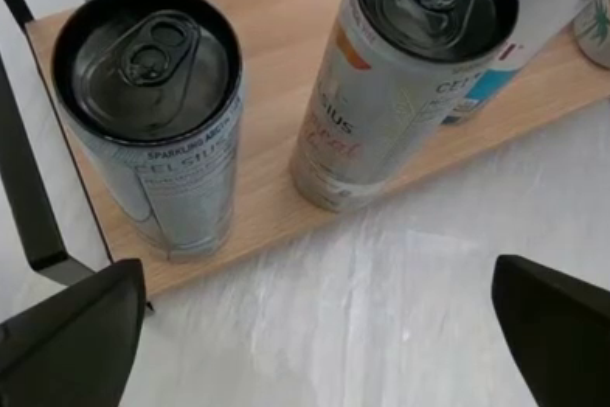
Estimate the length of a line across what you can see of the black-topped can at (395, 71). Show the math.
Actual size ≈ 5.2 cm
Edges: (333, 29), (451, 110)
Apparent size = √((451 - 333)² + (110 - 29)²) = 143 px
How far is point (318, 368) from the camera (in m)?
0.315
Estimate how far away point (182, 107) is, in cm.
14.6
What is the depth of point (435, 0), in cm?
16.5
